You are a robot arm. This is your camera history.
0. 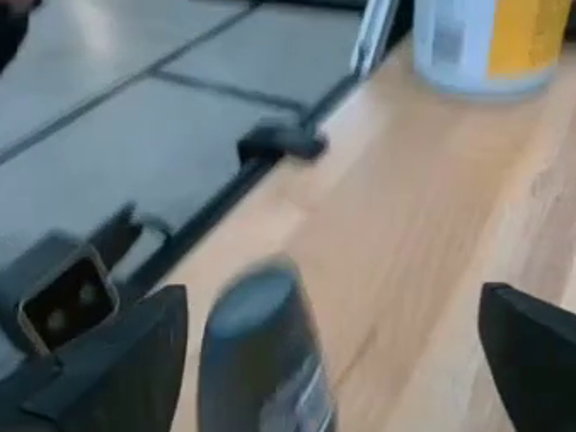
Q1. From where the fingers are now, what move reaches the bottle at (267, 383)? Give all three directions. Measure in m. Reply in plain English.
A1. I'd say 0.014 m left, 0.032 m down and 0.018 m forward.

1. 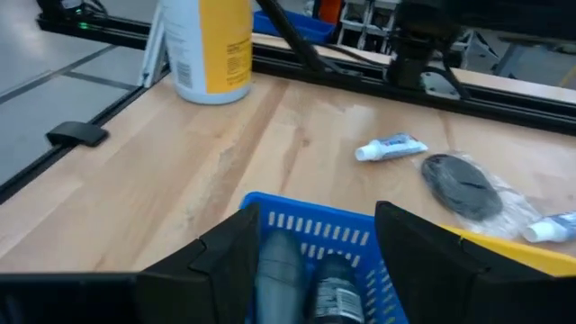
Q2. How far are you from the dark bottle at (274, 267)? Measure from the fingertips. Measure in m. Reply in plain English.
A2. About 0.091 m.

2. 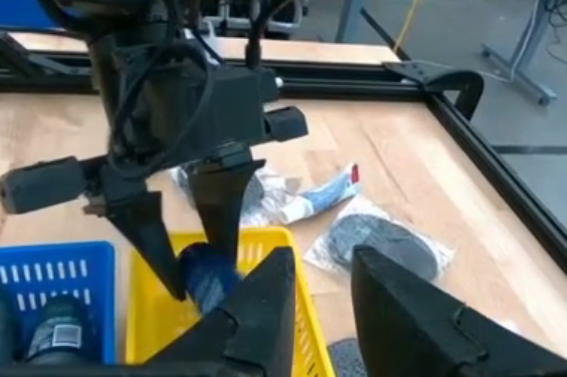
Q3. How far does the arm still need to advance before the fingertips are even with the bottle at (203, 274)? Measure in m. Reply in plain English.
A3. About 0.142 m.

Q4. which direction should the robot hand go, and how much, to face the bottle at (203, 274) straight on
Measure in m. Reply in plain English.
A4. 0.051 m left and 0.088 m down.

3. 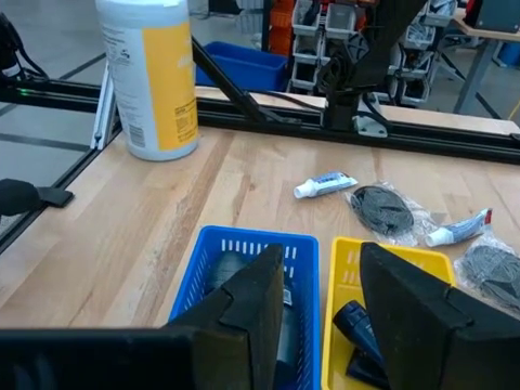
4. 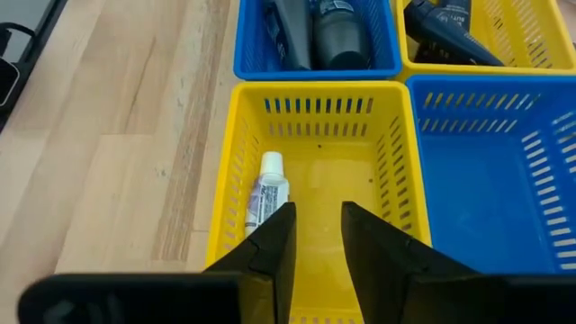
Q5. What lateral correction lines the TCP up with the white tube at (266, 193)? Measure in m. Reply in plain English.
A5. Roughly 0.026 m left for the white tube at (266, 193).

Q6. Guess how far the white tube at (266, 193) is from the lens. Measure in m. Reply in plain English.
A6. Its depth is about 0.191 m.

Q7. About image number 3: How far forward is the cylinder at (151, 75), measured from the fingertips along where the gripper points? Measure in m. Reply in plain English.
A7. 0.364 m or so.

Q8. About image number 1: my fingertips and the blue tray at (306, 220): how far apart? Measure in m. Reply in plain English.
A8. It measures 0.106 m.

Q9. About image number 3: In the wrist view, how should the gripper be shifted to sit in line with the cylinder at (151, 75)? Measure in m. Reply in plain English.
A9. Move 0.180 m left and 0.045 m up.

